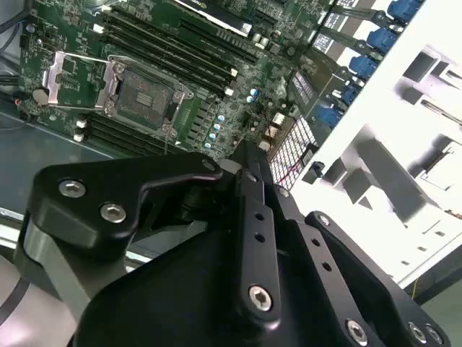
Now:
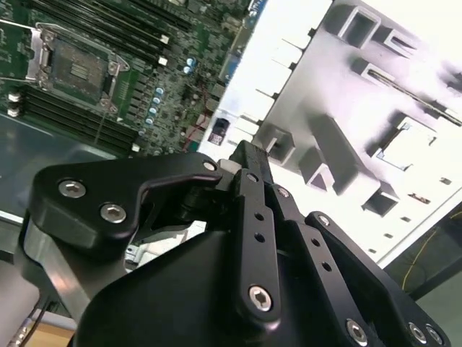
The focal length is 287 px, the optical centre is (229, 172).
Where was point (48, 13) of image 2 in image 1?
[121, 47]
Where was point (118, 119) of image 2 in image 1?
[176, 143]
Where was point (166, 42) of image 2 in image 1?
[235, 75]
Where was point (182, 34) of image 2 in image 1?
[247, 66]
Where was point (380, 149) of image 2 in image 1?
[424, 170]
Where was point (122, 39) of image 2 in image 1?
[189, 70]
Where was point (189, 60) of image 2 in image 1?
[253, 90]
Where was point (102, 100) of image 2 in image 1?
[164, 126]
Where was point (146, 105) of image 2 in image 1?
[205, 130]
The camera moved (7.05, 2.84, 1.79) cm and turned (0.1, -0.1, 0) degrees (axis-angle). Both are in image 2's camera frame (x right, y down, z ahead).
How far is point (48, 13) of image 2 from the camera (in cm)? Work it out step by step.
In image 1: (121, 47)
Lens distortion: small
Without the rotation = (121, 47) rotated by (-0.1, 0.1, 0) degrees = (122, 48)
Parallax in x = 122 - 48 = 74 px
Pixels from centre = 122 - 229 = -107 px
Depth = (focal length * move right - pixels from centre * move ahead) / parallax = (287 * 7.05 - (-107) * 1.79) / 74 = (2023.35 - (-191.53)) / 74 = 2214.88 / 74 = 29.9 cm
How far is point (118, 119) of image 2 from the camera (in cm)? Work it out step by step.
In image 1: (176, 143)
Lens distortion: small
Without the rotation = (176, 143) rotated by (-0.1, 0.1, 0) degrees = (177, 144)
Parallax in x = 177 - 118 = 59 px
Pixels from centre = 177 - 229 = -52 px
Depth = (focal length * move right - pixels from centre * move ahead) / parallax = (287 * 7.05 - (-52) * 1.79) / 59 = (2023.35 - (-93.08)) / 59 = 2116.43 / 59 = 35.9 cm
